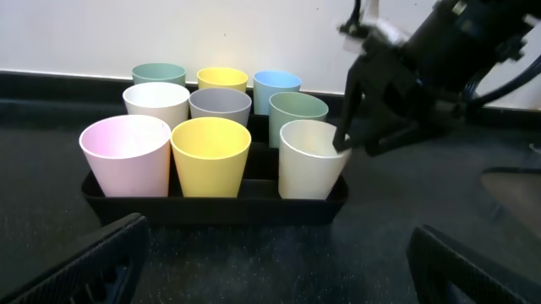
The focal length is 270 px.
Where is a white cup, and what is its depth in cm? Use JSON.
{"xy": [313, 164], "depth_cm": 25.1}
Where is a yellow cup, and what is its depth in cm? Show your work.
Pixel: (211, 139)
Endpoints: (209, 196), (211, 117)
Size in the image = √((211 − 209)² + (196 − 117)²) = 79 px
Actual size ≈ 8.1 cm
Distance = focal length × actual size / size in the image = 270 × 8.1 / 79 = 27.7 cm
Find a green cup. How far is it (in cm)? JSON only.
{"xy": [296, 105], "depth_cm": 37.1}
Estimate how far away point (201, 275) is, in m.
0.231
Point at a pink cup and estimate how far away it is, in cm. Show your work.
Pixel: (124, 143)
Endpoints: (125, 115), (125, 196)
Size in the image = 196 − 115 = 81 px
Actual size ≈ 7.8 cm
Distance = focal length × actual size / size in the image = 270 × 7.8 / 81 = 26.0 cm
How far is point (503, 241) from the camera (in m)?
0.308
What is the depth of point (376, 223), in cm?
30.7
